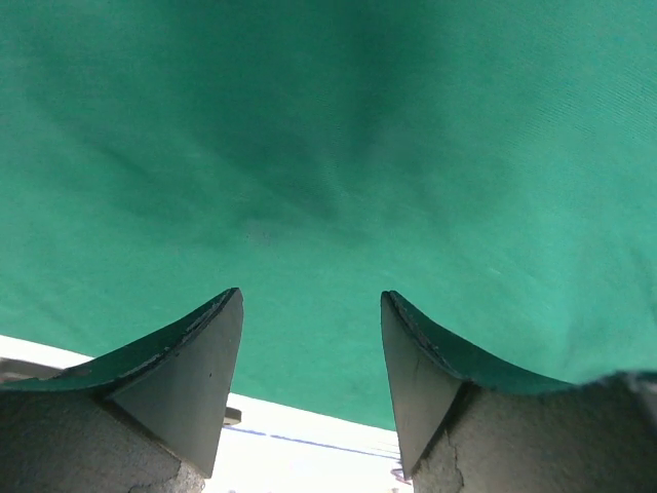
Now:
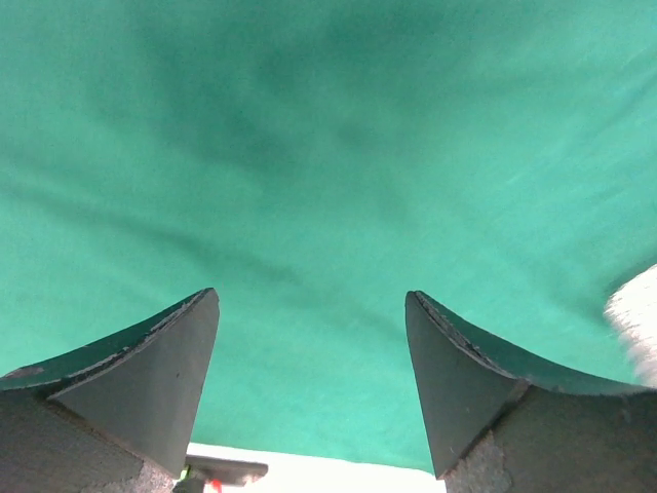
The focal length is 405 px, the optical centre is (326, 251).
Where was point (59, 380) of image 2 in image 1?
on the gripper
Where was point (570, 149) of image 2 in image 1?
out of view
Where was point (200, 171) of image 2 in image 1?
out of view
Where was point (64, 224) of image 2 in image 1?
out of view
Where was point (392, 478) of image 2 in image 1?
[358, 442]
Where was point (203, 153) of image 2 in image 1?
out of view
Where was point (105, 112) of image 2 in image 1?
out of view
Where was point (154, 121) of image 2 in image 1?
out of view
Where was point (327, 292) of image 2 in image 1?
[564, 191]
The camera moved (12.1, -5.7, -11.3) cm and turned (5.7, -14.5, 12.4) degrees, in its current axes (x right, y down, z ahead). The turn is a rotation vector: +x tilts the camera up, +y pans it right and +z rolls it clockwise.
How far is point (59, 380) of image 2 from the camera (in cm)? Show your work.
Match in image 1: it moves with the camera, so can't triangulate
Estimated depth ~ 6.6 cm
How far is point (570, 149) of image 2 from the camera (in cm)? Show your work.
Match in image 1: out of view, so can't triangulate
Estimated depth ~ 18.0 cm
